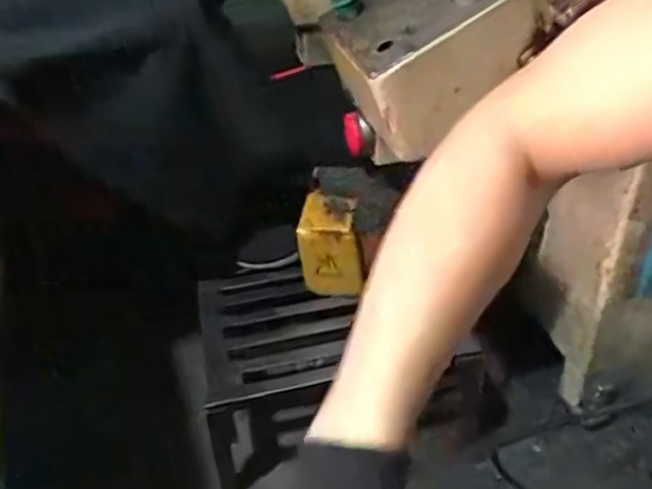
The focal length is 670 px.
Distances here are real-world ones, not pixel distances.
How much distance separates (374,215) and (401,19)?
440 mm

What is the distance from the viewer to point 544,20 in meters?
0.791

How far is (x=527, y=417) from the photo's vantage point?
1319mm

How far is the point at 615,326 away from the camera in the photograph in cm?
121.5

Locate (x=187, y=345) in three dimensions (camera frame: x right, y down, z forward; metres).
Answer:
(-0.243, 0.176, 1.171)

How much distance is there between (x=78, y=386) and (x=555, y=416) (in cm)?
88.5

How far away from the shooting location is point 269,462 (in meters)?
1.307

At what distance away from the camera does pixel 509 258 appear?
375 mm

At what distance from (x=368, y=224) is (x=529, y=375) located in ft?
1.505

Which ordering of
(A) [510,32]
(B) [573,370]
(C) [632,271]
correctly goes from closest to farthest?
1. (A) [510,32]
2. (C) [632,271]
3. (B) [573,370]

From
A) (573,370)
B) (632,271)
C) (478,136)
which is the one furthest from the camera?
(573,370)

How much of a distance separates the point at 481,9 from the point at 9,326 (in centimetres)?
84.2

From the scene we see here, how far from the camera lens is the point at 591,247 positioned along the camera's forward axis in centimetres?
114.5

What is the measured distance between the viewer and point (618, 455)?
126.6 cm

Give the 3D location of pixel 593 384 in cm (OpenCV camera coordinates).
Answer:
(50.1, 26.3, 125.2)

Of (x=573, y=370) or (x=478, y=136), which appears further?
(x=573, y=370)

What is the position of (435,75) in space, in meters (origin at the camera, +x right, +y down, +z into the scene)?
(0.131, -0.201, 0.795)

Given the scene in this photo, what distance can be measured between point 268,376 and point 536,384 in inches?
21.95

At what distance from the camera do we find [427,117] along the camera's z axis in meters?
0.782

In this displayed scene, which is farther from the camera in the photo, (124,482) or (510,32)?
(124,482)

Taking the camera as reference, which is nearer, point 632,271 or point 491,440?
point 632,271

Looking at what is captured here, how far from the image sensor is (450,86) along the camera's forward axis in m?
0.794

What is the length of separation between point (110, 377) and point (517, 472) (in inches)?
30.80
